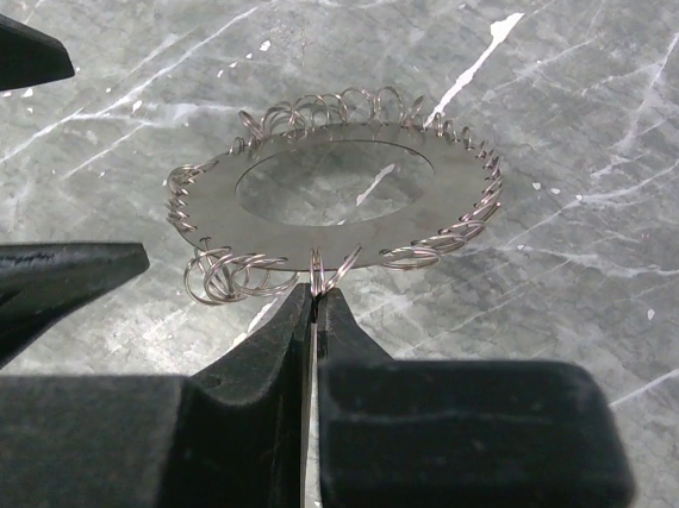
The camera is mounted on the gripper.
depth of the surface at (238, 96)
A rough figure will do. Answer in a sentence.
Its depth is about 10 in.

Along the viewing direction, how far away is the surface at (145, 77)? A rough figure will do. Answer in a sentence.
The surface at (145, 77) sits about 11 in away.

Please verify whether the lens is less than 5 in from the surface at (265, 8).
no

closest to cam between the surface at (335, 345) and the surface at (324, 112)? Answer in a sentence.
That would be the surface at (335, 345).

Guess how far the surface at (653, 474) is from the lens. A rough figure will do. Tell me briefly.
Roughly 10 in.

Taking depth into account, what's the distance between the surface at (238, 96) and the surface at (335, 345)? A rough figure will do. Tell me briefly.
About 8 in, straight-line.

